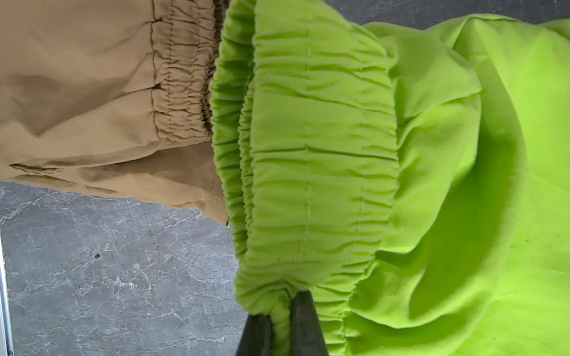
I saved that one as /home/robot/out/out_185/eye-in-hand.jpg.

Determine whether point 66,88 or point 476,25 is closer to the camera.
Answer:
Point 476,25
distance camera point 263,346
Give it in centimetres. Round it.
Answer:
Roughly 8 centimeters
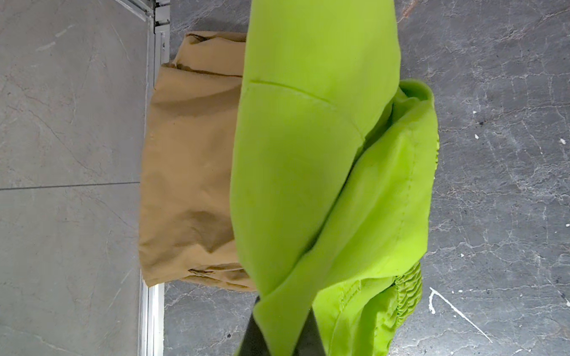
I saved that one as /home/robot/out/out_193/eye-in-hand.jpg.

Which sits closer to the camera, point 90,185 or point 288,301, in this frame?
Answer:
Point 288,301
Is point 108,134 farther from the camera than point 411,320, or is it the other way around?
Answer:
Point 108,134
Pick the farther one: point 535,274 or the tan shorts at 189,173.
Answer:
The tan shorts at 189,173
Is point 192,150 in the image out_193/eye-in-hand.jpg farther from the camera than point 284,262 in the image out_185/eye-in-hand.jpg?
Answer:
Yes
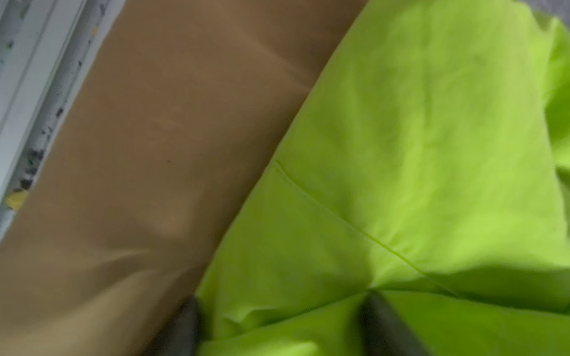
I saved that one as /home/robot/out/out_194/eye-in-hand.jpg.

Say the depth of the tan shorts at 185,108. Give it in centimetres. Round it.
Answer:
Roughly 9 centimeters
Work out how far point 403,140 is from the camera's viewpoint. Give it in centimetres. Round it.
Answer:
Roughly 7 centimeters
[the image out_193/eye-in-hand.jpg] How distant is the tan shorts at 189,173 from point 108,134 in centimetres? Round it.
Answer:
Roughly 16 centimeters
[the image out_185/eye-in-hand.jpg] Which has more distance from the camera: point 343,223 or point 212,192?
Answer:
Point 212,192
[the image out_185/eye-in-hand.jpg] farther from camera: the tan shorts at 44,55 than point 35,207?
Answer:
No
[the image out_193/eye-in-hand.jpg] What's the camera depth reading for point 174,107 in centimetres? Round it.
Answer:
Roughly 37 centimeters
